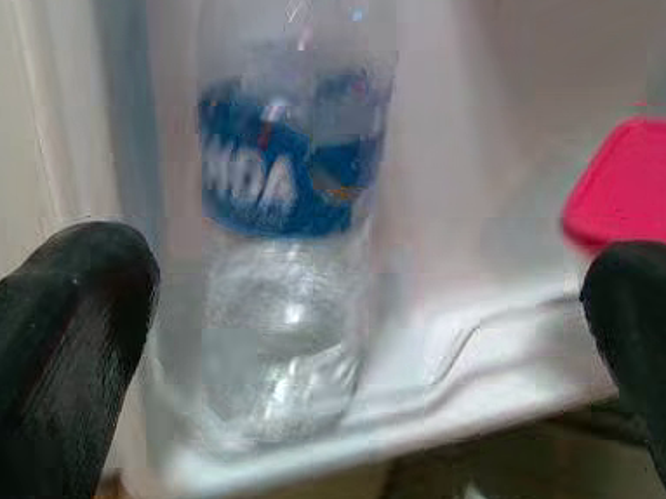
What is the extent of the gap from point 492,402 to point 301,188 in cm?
14.2

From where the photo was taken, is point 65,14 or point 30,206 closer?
point 65,14

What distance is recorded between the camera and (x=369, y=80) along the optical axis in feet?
0.682

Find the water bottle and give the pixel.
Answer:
[289,162]

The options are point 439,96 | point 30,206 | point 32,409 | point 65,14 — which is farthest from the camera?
point 439,96

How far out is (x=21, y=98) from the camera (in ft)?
0.604

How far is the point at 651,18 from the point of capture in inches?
11.90

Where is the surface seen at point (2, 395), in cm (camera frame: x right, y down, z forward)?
(-2.9, 1.3, 6.2)

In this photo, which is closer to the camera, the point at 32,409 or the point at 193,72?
the point at 32,409

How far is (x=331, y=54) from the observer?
197 mm

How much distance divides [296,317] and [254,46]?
3.70 inches

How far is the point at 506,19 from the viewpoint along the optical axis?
0.914 feet

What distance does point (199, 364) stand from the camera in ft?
0.821

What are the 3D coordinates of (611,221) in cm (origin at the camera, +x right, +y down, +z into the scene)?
(9.1, -0.9, 23.3)

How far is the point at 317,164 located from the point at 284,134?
0.013 m

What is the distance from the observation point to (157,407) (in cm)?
23.5

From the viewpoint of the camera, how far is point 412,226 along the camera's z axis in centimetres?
31.2

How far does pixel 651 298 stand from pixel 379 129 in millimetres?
139
